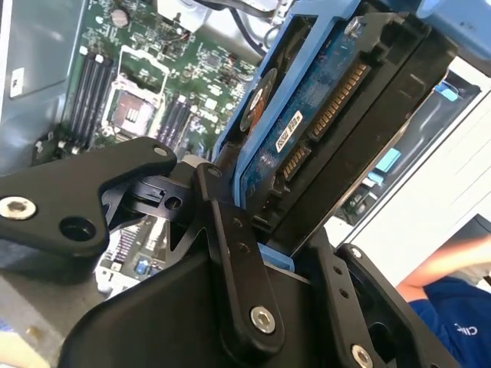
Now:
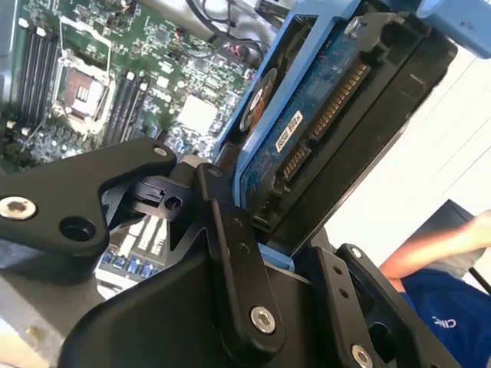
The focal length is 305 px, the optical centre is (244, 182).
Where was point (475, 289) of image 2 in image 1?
[490, 295]
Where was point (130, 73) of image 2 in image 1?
[181, 96]
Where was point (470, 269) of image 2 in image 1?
[485, 277]
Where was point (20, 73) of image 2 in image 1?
[74, 95]
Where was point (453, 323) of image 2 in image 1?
[474, 330]
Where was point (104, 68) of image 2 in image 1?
[156, 91]
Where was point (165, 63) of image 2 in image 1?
[214, 86]
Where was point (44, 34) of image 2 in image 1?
[102, 60]
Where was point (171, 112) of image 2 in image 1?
[217, 132]
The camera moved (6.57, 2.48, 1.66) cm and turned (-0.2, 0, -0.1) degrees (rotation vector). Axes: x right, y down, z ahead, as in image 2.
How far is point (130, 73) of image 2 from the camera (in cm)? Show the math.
Same point in image 1: (181, 96)
Lens distortion: small
Without the rotation = (181, 96) rotated by (0.2, 0, 0.1) degrees = (181, 95)
Disparity in x = 181 − 130 = 51 px
Pixels from centre = 181 − 244 = -63 px
Depth = (focal length × move right − pixels from centre × move ahead) / disparity = (305 × 6.57 − (-63) × 1.66) / 51 = (2003.85 − (-104.58)) / 51 = 2108.43 / 51 = 41.3 cm
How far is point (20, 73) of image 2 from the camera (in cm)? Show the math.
Same point in image 1: (74, 95)
Lens distortion: small
Without the rotation = (74, 95) rotated by (0.2, 0, 0.1) degrees = (74, 94)
Disparity in x = 74 − 20 = 54 px
Pixels from centre = 74 − 244 = -170 px
Depth = (focal length × move right − pixels from centre × move ahead) / disparity = (305 × 6.57 − (-170) × 1.66) / 54 = (2003.85 − (-282.2)) / 54 = 2286.05 / 54 = 42.3 cm
